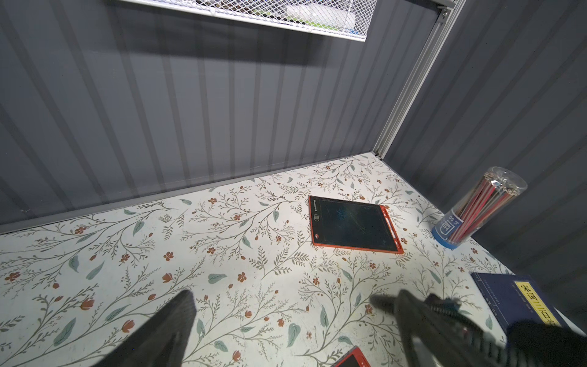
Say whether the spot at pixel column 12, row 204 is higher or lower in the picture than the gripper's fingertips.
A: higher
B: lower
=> A
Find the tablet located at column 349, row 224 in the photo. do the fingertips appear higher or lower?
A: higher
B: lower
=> B
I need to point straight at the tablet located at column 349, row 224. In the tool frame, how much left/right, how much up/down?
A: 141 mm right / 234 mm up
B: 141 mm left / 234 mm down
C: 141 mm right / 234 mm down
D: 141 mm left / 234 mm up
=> C
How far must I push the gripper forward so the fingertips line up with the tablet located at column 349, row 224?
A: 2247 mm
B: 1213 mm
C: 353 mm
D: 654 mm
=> C
